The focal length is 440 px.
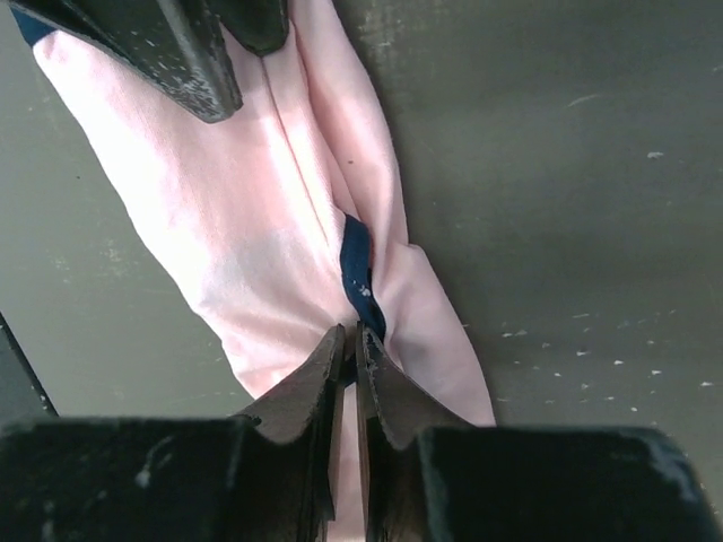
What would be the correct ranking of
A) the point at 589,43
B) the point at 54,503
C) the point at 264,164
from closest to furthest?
1. the point at 54,503
2. the point at 589,43
3. the point at 264,164

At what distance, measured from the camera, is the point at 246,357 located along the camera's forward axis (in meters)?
0.15

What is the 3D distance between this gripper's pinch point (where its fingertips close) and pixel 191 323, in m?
0.07

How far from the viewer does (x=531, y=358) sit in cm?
14.8

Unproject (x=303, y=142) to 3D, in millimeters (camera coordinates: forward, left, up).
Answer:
(123, 16, 37)

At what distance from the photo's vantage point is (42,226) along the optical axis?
0.549 ft

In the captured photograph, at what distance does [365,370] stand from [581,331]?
78 mm

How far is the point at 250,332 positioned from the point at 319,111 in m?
0.07

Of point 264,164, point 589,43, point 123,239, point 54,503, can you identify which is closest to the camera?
point 54,503

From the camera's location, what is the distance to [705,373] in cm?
13.8

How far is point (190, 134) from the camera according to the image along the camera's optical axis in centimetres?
12.5

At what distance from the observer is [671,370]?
5.50 inches

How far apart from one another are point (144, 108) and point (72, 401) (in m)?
0.16

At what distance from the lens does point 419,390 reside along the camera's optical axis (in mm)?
91

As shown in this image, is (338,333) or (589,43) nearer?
(589,43)

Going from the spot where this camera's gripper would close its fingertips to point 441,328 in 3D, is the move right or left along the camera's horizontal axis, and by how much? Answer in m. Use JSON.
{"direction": "right", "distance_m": 0.029}

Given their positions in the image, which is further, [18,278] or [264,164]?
[18,278]

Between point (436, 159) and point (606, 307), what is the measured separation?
0.228 feet

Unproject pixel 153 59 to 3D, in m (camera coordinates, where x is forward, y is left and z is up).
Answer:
(0.092, 0.044, 0.045)

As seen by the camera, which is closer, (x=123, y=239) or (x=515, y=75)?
(x=515, y=75)

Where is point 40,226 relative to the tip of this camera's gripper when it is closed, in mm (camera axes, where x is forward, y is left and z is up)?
(19, 119, 39)

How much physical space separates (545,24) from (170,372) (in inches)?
7.13

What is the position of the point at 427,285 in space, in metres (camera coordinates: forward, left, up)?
(0.136, -0.020, -0.003)

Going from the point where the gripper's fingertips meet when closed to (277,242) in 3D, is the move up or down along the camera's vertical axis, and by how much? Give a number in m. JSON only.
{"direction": "up", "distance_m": 0.030}

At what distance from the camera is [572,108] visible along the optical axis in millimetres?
114

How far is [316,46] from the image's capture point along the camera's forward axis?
115 millimetres
